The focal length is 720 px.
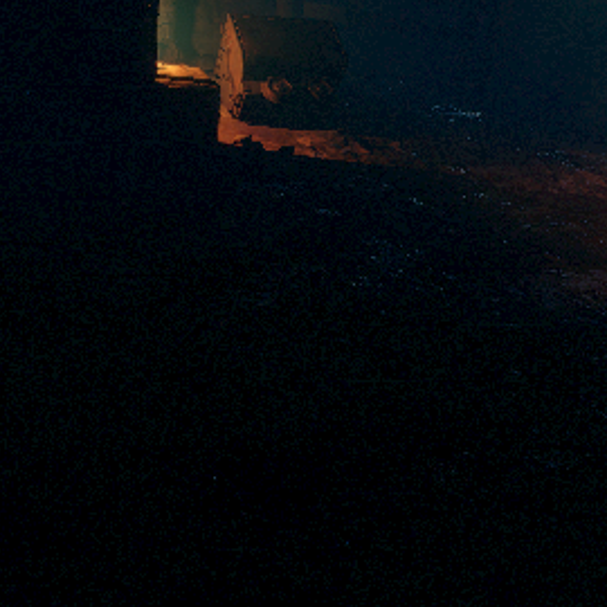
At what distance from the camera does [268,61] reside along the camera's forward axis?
29.7ft

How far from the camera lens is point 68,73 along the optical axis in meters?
6.71

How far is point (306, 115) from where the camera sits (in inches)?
375

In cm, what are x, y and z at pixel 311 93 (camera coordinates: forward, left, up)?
(902, -13, 271)

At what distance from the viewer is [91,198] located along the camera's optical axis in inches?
266

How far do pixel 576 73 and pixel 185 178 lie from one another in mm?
7860

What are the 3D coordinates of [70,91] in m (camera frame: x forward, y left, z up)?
(6.95, 2.18, 2.05)

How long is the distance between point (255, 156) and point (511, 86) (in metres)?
5.62

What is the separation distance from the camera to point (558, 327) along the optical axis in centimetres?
551

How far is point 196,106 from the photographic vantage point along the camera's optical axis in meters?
7.44

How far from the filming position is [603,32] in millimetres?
12358

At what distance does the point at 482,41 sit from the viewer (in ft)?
40.3

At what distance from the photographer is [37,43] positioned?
6868 millimetres

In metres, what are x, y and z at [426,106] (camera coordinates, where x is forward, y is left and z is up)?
(11.22, -1.99, 3.20)
